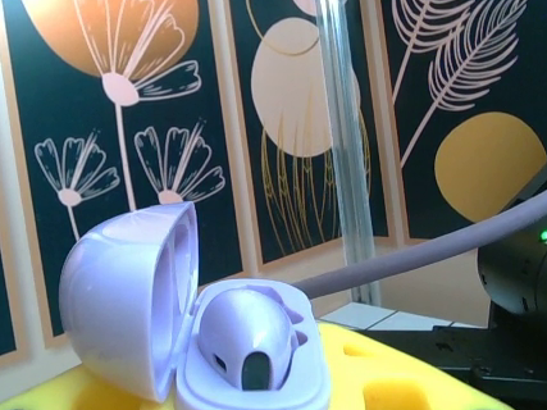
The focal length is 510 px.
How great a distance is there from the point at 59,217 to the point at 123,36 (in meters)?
0.258

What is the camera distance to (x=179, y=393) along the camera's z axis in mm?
63

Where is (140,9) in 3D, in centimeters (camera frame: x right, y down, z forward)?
(-18.7, -27.4, 68.3)

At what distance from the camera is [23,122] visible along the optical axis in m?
0.580

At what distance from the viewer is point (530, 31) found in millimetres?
722

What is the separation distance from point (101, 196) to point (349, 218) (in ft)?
1.632

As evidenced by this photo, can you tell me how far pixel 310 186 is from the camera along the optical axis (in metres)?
0.928

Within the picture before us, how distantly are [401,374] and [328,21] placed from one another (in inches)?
37.09

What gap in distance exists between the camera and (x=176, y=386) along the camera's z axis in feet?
0.214

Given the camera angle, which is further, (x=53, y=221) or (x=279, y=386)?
(x=53, y=221)

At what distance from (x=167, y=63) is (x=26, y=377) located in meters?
0.447

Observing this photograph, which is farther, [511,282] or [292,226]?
[292,226]

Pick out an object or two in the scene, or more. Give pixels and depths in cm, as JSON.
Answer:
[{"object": "glossy lilac plastic charging case", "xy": [246, 405], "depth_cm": 6.0}]

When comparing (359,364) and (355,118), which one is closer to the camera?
(359,364)

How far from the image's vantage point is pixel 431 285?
910 mm

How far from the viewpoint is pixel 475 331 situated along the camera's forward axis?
22.9cm

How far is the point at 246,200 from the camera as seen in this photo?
0.822 metres

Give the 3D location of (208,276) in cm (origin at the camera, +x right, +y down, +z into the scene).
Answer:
(-10.0, 10.7, 77.2)
